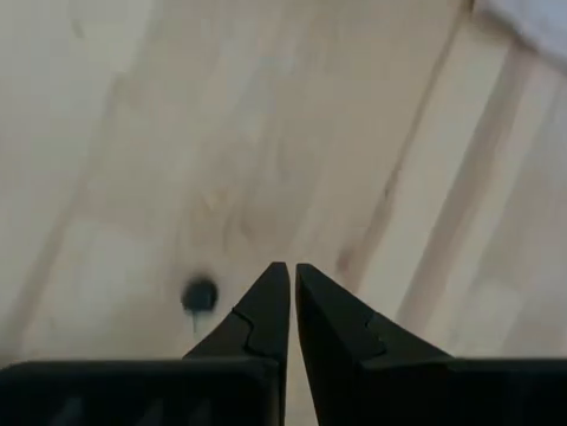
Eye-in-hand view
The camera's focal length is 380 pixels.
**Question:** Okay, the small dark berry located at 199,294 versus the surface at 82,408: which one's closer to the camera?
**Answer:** surface at 82,408

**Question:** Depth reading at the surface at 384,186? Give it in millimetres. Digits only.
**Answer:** 272

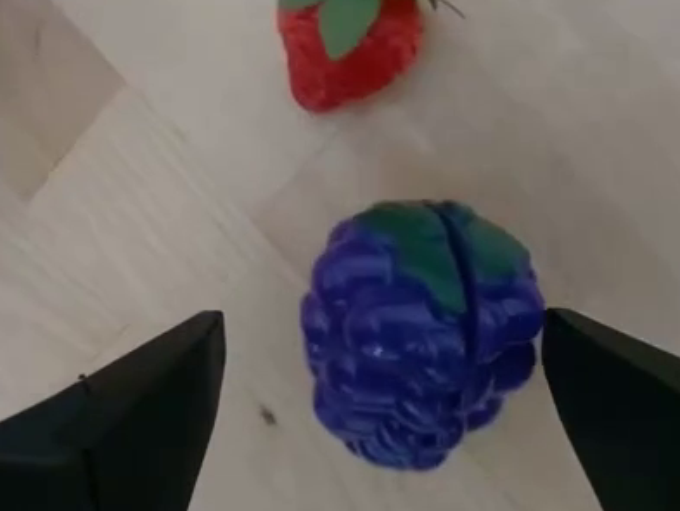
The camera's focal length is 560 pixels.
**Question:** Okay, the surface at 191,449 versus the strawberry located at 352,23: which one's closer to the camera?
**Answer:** surface at 191,449

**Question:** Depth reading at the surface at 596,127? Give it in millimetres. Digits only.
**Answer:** 136

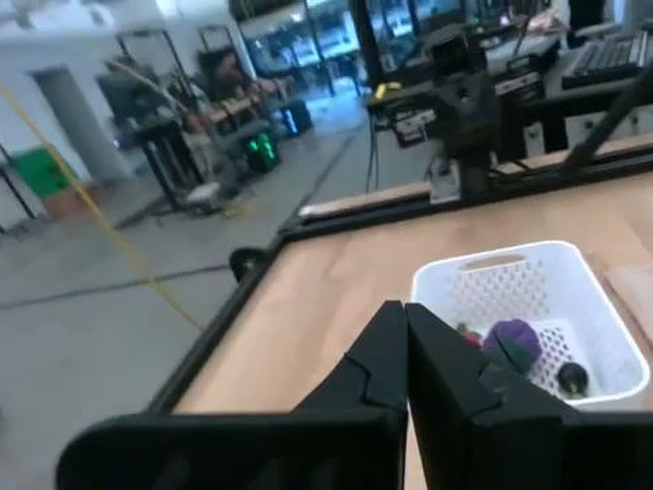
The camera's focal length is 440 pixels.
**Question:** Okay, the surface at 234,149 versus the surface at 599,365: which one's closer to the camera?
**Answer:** surface at 599,365

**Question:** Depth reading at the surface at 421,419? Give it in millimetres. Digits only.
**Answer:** 85

